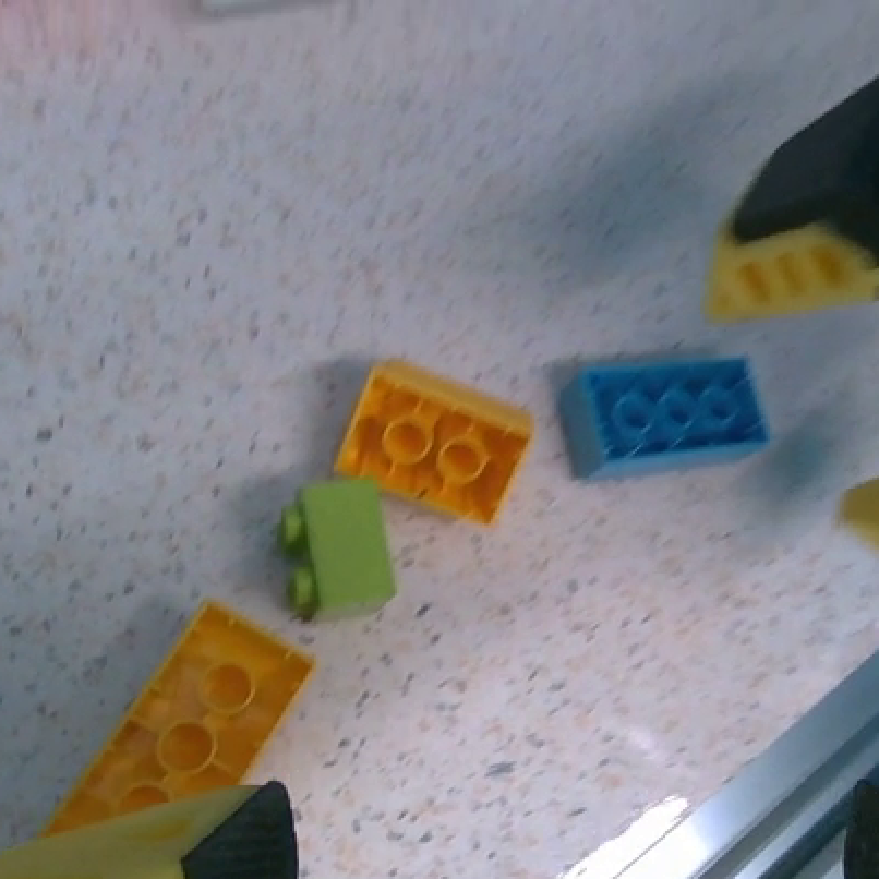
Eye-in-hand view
Can you tell whether the green brick located at [330, 528] is broader than 4.1 cm? -> No
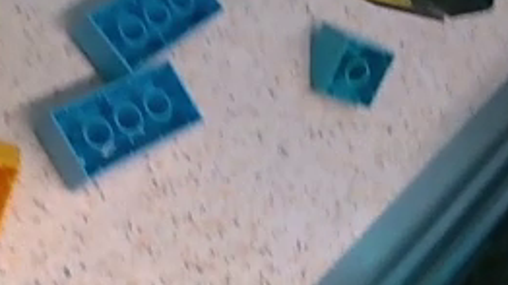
Can you tell whether the blue brick located at [105, 126] is broader than 5 cm? -> No
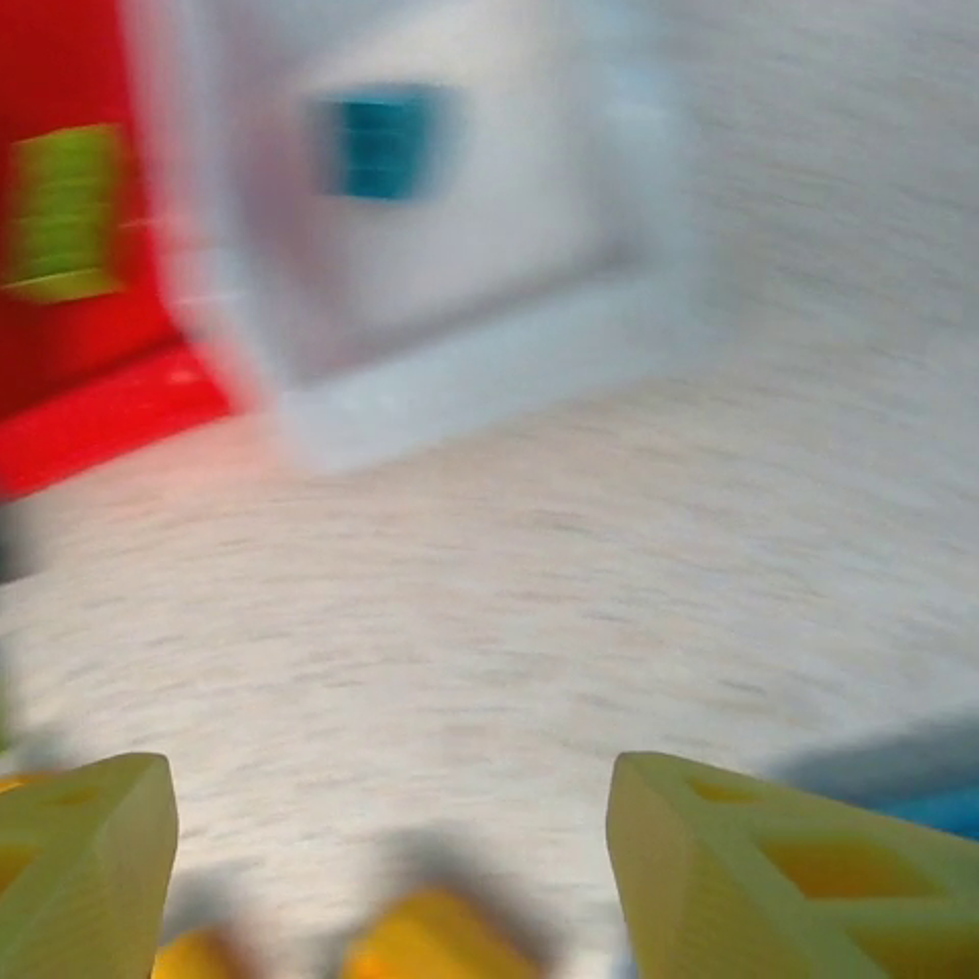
Can you tell whether the small blue lego located at [382, 127] is broader than 7 cm? -> No
